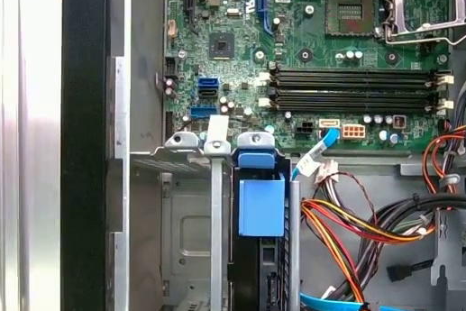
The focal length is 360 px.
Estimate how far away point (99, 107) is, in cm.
14.9
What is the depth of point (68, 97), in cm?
14.8
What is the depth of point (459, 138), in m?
0.285
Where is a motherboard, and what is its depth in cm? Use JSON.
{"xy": [285, 54], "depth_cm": 30.5}
